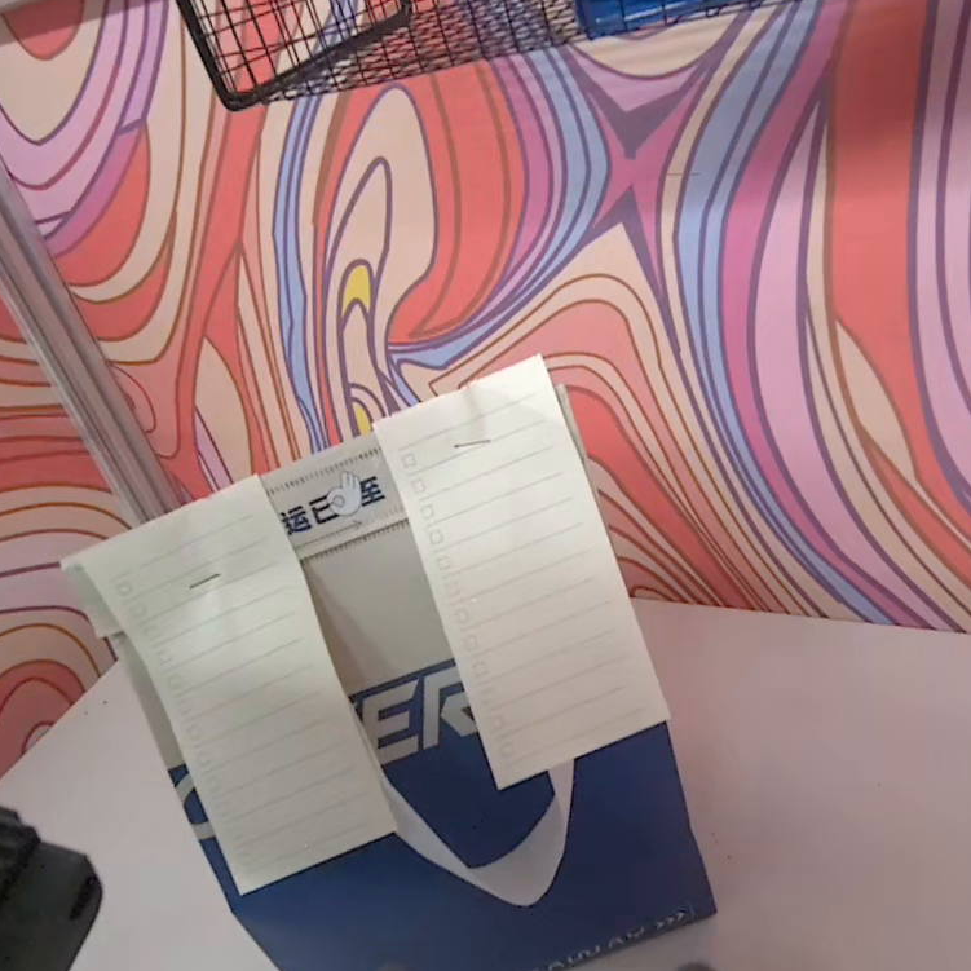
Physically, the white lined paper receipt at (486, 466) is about 14 cm in length.
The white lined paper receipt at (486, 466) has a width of 7 cm.
